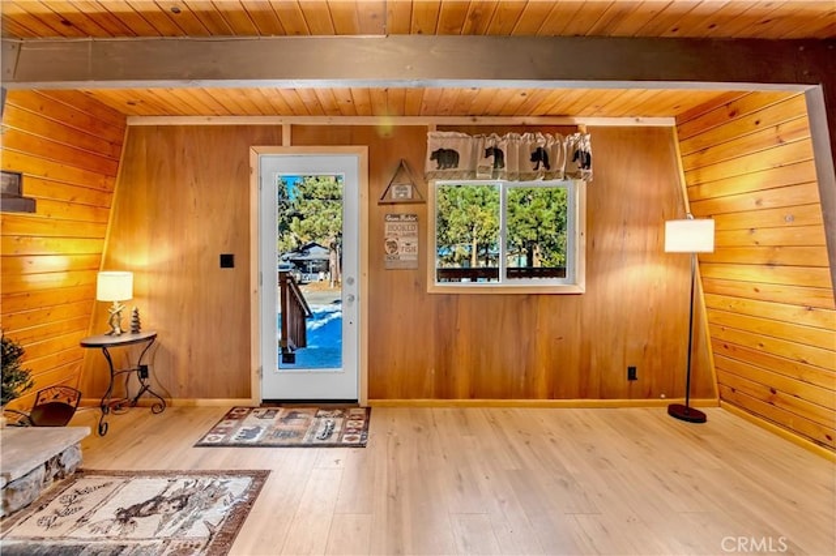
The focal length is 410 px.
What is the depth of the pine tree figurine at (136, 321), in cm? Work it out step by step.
Edges: (135, 306), (135, 334)
Physical size ≈ 22.6 cm
Apparent size = 334 - 306 = 28 px
Depth = focal length * physical size / apparent size = 410 * 22.6 / 28 = 330.9 cm
